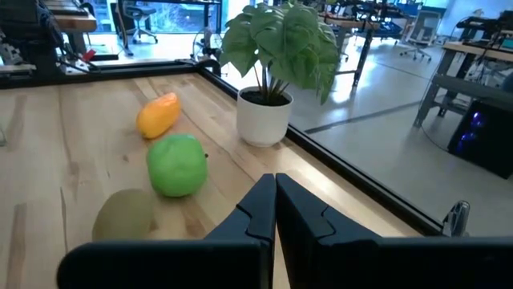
Prompt: If I pad the canvas so the small orange-yellow fruit at (x=159, y=113) ends up centred, which side needs the extra padding, left or right?
Response: left

Prompt: A tray lid slides in from the camera's right side. Which is hidden first: the potted plant or the green ball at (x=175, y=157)?
Response: the potted plant

Prompt: If you trim the photo inward from its right edge, which gets cut off first, the potted plant or the green ball?
Response: the potted plant

Prompt: Suppose the robot wants the small orange-yellow fruit at (x=159, y=113) to leave its view as fast as possible. Should it rotate the camera right or left?
Response: right

Prompt: Lowering the maximum range of a depth filter until one of the small orange-yellow fruit at (x=159, y=113) or the green ball is dropped, which goes first?
Response: the small orange-yellow fruit

